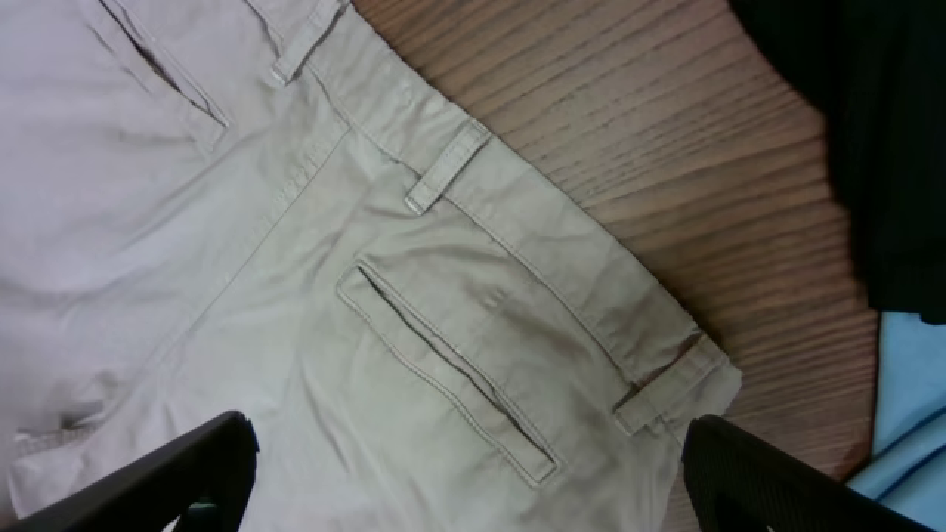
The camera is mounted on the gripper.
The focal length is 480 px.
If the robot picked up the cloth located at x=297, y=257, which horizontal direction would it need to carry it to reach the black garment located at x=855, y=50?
right
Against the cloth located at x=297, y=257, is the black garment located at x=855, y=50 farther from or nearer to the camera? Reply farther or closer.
closer
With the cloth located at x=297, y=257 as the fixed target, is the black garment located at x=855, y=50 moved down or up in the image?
down
